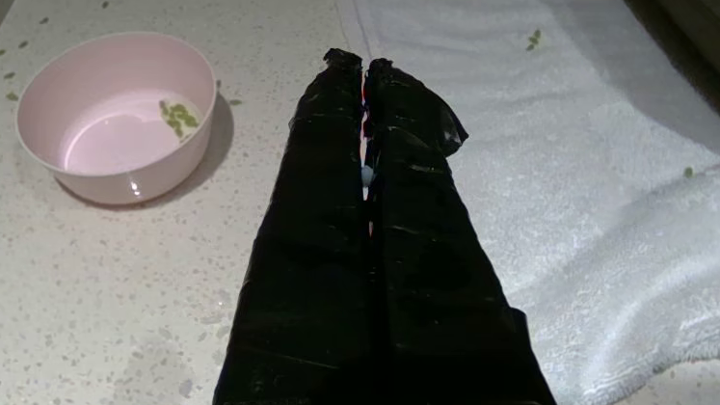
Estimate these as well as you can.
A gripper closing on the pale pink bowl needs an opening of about 11.6 centimeters.
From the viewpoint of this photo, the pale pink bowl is 40.9 centimeters away.
